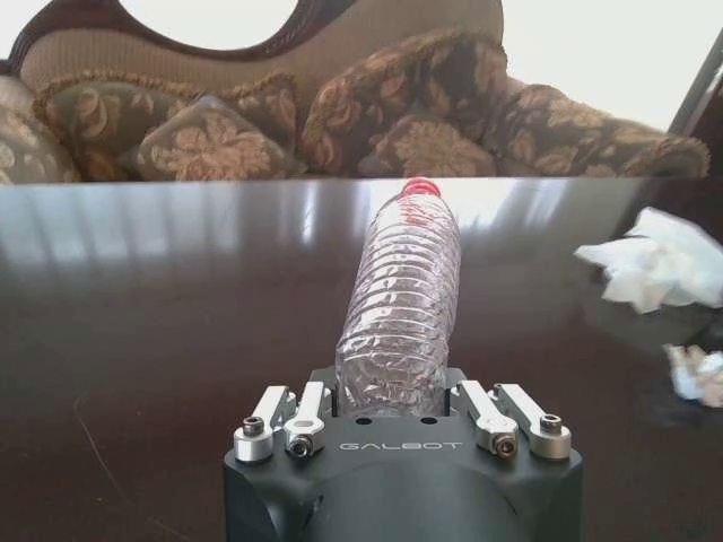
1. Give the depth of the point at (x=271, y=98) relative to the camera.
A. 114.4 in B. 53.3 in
B
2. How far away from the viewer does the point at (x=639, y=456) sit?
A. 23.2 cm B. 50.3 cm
A
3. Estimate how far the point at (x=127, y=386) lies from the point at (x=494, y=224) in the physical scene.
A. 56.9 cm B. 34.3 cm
B
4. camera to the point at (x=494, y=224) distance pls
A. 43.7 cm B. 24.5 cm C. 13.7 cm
A
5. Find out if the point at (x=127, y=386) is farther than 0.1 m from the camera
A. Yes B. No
A
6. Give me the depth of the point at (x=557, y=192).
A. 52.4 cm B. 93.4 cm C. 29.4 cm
A
